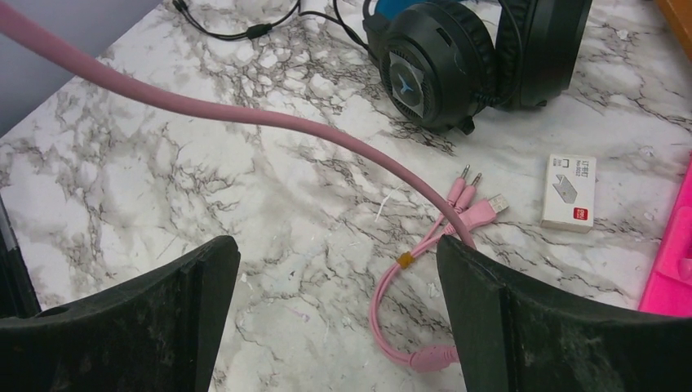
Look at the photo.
Suppose a fan blew on the small white box at <570, 173> from the side that faces the centre of the picture. Which way would it get pushed, left or right?
Right
If the gripper moved sideways into the black headphones, which side of the gripper, left or right, would trail behind the contact, as the camera sees it?
Left
